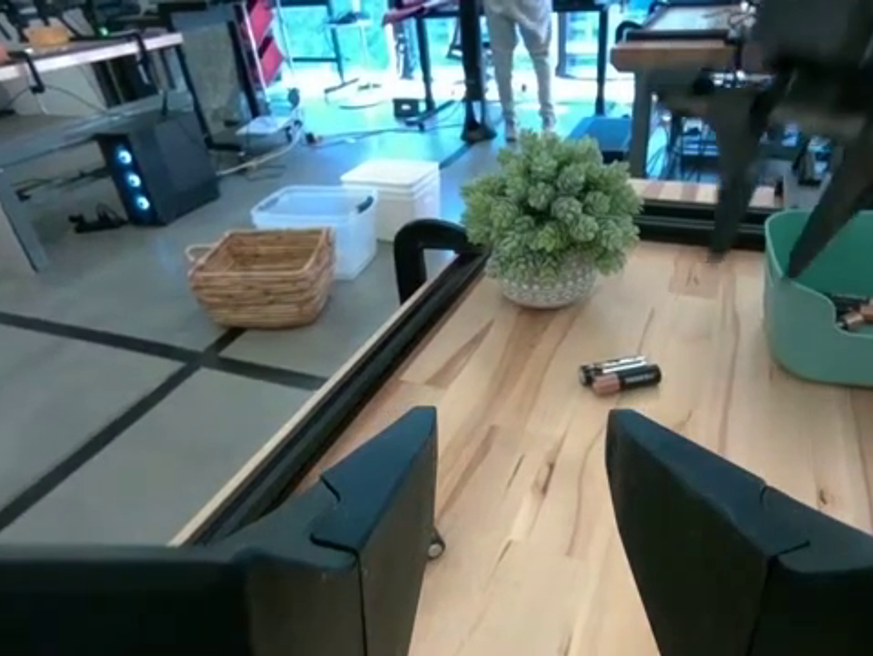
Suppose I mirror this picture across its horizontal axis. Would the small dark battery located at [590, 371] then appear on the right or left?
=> right
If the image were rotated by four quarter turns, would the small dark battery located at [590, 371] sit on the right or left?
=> right
